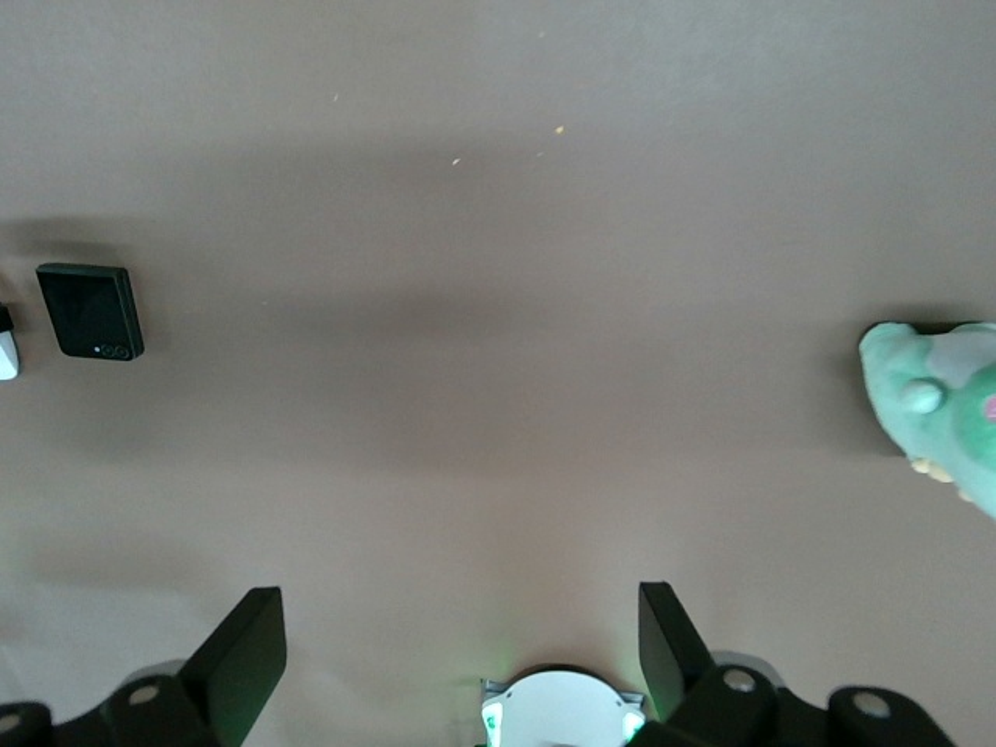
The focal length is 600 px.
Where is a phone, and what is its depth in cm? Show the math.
Location: (91, 310)
Endpoints: (80, 265), (100, 358)
Size in pixels = sqrt((100 - 80)**2 + (358 - 265)**2) = 95 px
Actual size ~ 8.5 cm
Distance from the camera = focal length * actual size / size in pixels = 600 * 8.5 / 95 = 53.7 cm
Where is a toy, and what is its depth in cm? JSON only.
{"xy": [943, 403], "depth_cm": 39.8}
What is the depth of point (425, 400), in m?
0.55
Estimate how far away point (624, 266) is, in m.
0.48
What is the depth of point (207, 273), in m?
0.51
